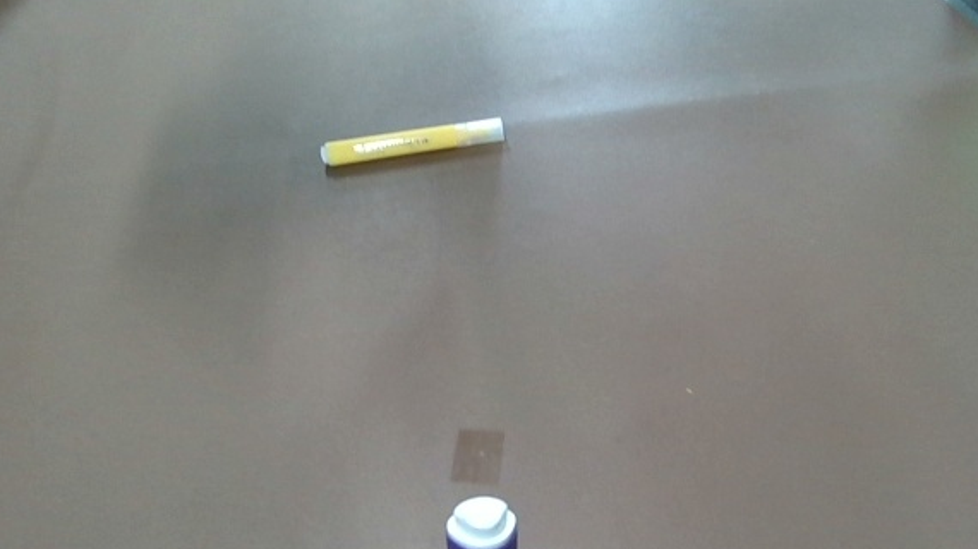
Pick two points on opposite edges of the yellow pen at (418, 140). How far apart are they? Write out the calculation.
Real span ≈ 13.6 cm
Edge pixels: (321, 155), (501, 129)
Apparent span = √((501 − 321)² + (155 − 129)²) = 182 px
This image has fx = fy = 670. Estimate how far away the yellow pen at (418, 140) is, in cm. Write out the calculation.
Depth = focal length × real span ÷ apparent span = 670 × 13.6 ÷ 182 = 50.1 cm
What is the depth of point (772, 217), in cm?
44.2
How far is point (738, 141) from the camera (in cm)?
49.5
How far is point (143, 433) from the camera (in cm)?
35.9
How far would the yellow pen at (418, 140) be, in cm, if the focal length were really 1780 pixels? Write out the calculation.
Depth = focal length × real span ÷ apparent span = 1780 × 13.6 ÷ 182 = 133.0 cm
